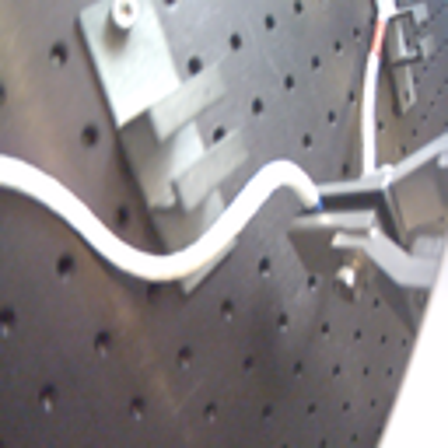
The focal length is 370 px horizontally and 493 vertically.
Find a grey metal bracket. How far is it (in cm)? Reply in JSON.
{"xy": [155, 113], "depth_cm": 10.3}
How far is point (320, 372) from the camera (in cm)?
19.3
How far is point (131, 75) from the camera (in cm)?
12.3
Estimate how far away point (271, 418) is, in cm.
17.1
